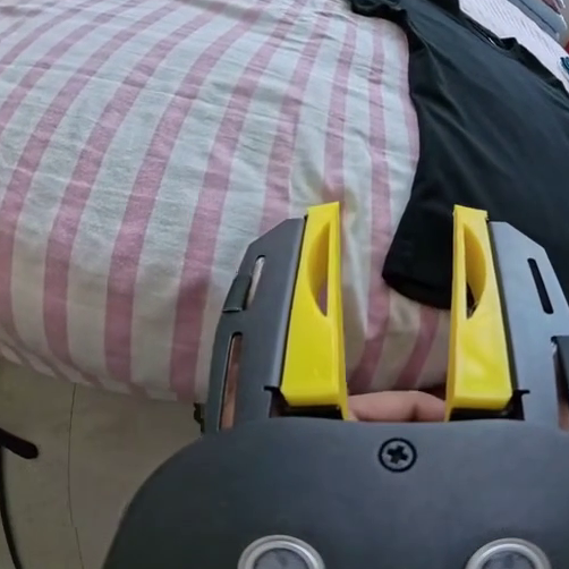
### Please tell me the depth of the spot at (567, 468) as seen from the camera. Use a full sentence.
The spot at (567, 468) appears at a camera distance of 39 mm.

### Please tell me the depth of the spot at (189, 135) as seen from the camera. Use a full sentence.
The spot at (189, 135) appears at a camera distance of 254 mm.

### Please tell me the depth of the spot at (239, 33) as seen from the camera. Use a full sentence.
The spot at (239, 33) appears at a camera distance of 327 mm.

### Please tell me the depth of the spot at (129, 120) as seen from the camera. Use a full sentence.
The spot at (129, 120) appears at a camera distance of 240 mm.

